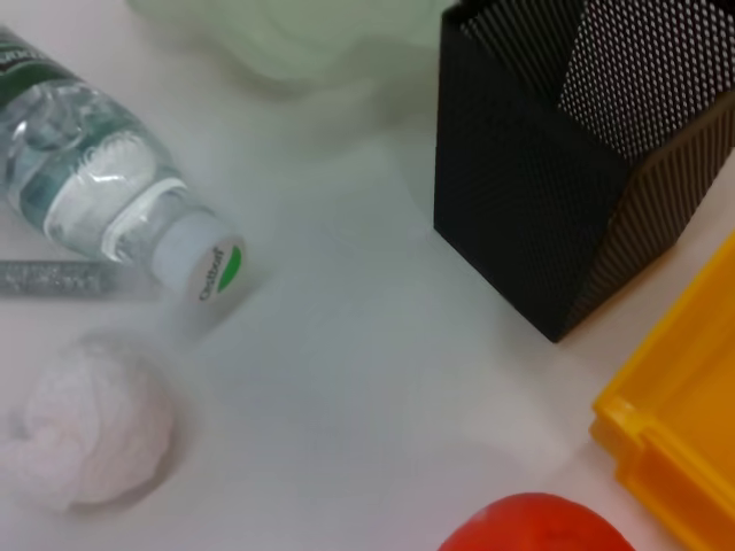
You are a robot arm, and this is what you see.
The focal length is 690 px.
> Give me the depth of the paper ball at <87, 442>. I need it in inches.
8.6
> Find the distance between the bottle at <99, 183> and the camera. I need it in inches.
10.1
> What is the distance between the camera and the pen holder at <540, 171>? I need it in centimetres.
20.0
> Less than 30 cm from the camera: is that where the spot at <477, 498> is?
yes
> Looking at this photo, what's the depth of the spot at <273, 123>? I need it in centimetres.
32.8
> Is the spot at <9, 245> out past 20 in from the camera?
no
